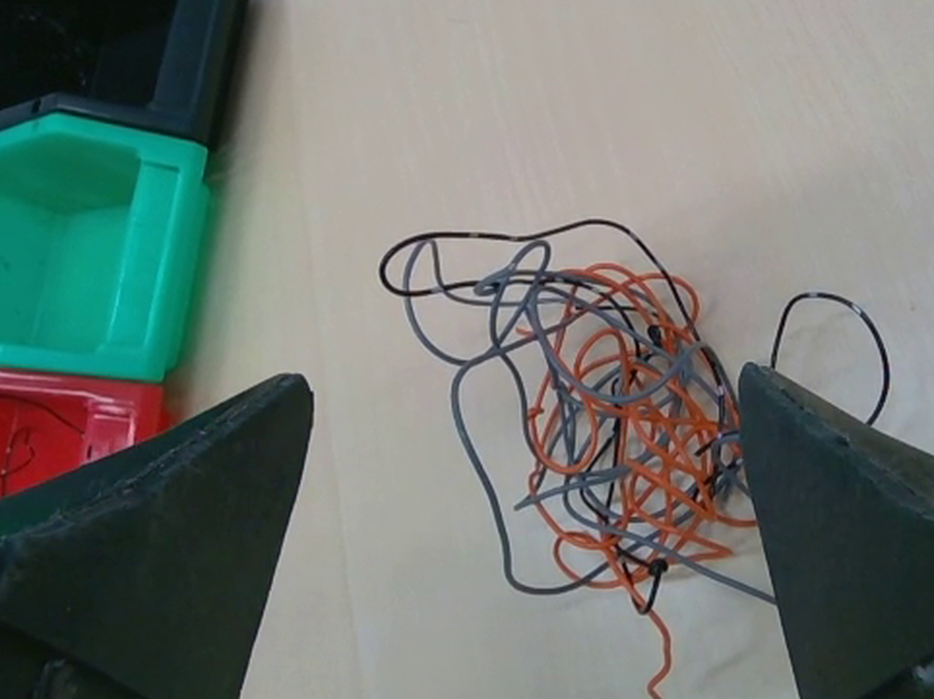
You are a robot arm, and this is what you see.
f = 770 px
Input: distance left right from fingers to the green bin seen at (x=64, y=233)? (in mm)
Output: 294 to the left
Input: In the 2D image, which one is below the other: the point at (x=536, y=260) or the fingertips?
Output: the fingertips
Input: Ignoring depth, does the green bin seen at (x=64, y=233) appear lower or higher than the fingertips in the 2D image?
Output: higher
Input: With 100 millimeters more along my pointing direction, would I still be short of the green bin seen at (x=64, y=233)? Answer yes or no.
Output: yes
